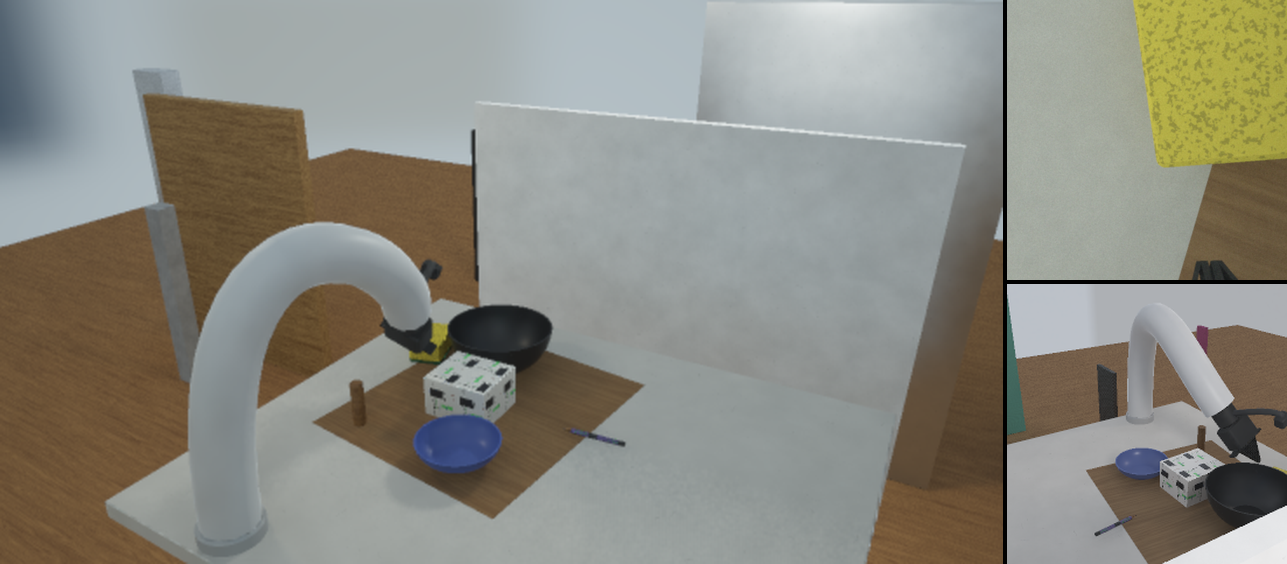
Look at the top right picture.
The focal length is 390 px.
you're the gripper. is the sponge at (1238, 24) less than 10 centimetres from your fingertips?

yes

